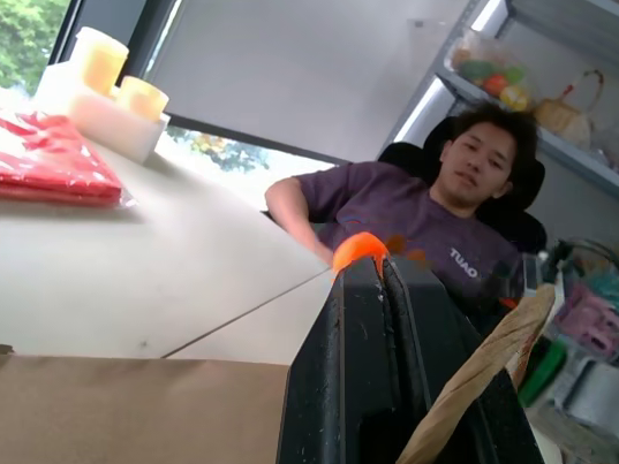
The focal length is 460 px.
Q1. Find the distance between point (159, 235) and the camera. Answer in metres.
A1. 0.489 m

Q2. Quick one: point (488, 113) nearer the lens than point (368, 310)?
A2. No

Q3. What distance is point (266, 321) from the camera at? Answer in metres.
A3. 0.461 m

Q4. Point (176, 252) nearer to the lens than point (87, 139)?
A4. Yes

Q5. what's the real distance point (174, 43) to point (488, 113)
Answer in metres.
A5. 0.702 m

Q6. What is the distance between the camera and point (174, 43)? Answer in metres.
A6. 0.944 m

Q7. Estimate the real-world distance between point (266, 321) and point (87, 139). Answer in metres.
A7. 0.343 m

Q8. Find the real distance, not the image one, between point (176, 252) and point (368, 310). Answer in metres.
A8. 0.433 m

